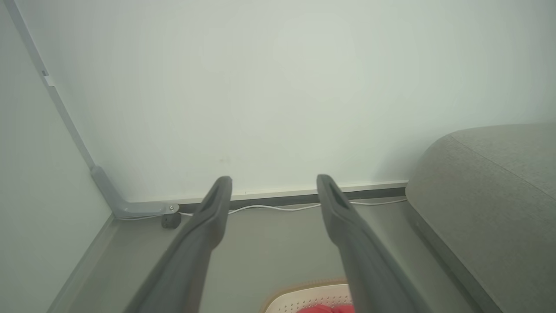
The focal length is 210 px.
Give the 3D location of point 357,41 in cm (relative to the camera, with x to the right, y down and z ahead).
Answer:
(19.7, -31.1, 52.5)

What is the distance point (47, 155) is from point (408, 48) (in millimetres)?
934

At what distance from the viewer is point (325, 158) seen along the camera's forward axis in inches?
28.50

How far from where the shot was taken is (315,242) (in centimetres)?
67.2

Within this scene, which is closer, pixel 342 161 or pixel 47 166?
pixel 47 166

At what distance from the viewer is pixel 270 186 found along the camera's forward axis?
2.525ft

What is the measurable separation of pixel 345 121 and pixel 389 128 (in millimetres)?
158

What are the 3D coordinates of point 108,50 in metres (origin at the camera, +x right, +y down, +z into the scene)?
(-0.404, -0.273, 0.480)

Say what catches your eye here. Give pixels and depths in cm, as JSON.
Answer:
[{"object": "basket", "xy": [304, 294], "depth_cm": 41.2}]

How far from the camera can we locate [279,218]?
0.763 meters

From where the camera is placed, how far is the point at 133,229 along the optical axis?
0.726 meters

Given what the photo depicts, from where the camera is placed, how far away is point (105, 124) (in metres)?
0.579

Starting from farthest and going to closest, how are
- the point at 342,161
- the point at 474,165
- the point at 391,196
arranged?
the point at 391,196, the point at 342,161, the point at 474,165

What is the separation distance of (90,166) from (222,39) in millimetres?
535

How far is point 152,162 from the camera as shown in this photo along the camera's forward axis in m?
0.665

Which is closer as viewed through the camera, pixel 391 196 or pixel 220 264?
pixel 220 264

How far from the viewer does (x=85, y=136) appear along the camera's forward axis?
0.592m

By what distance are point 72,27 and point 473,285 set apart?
3.535 ft
